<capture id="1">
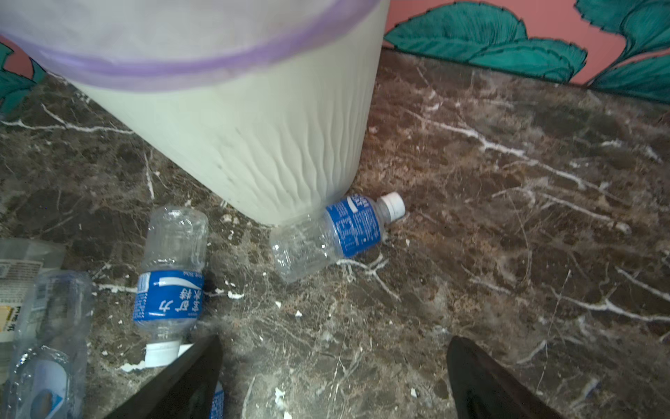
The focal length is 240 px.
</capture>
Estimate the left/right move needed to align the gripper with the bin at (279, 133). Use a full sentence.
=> The lateral shift required before the jaws line up with the bin at (279, 133) is 3.2 cm to the left.
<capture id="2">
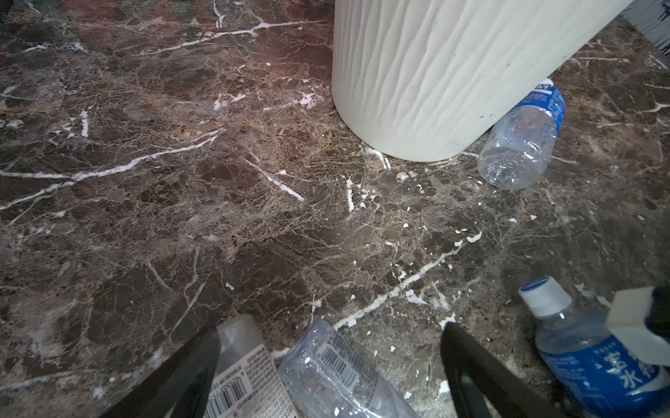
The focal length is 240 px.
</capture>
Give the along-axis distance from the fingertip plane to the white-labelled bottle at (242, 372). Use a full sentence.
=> The approach depth from the fingertips to the white-labelled bottle at (242, 372) is about 2.9 cm.
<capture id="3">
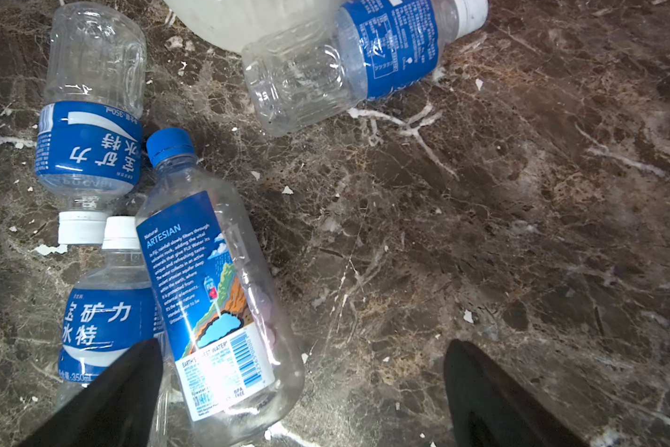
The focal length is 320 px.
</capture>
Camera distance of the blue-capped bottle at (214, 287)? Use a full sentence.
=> The camera sees the blue-capped bottle at (214, 287) at a depth of 17.3 cm.
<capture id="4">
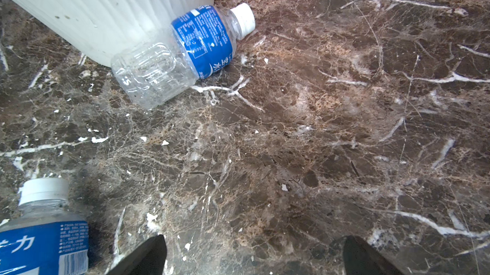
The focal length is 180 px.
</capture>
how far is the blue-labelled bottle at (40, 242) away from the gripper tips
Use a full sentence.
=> From the end effector fingertips to the blue-labelled bottle at (40, 242) it is 18.1 cm.
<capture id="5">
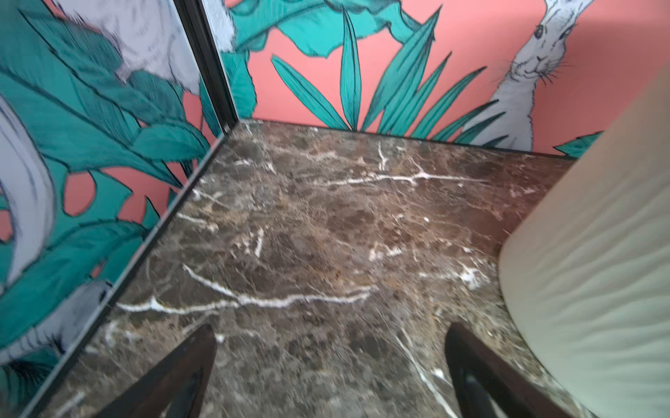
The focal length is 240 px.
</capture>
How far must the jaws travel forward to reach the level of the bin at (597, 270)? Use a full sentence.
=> Projected onto the approach axis, the distance from the fingertips to the bin at (597, 270) comes to 6.6 cm.
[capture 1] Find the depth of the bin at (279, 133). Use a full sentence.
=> In camera coordinates, the bin at (279, 133) has a depth of 15.2 cm.
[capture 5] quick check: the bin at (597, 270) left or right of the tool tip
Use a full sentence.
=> Horizontally, the bin at (597, 270) is offset from the gripper to the right.
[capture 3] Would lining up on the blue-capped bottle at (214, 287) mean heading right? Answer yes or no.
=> no
